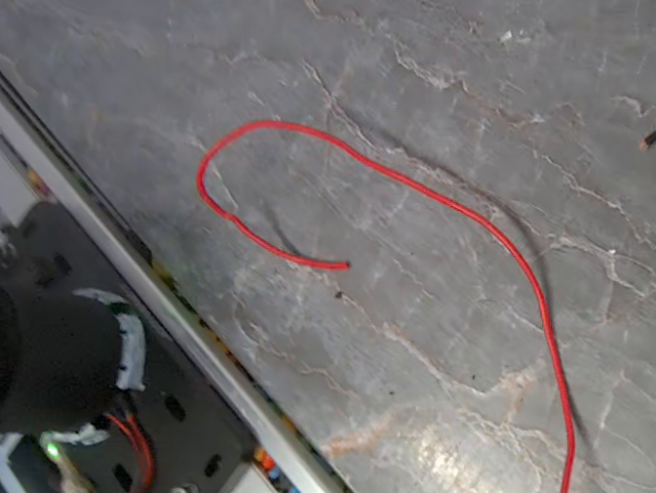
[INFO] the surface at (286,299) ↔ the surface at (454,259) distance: 90 mm
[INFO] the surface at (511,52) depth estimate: 300 mm
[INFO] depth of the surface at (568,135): 275 mm
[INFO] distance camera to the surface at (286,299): 342 mm
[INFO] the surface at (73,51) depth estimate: 470 mm
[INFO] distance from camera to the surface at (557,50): 287 mm
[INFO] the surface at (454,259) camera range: 294 mm
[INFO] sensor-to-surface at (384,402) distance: 299 mm
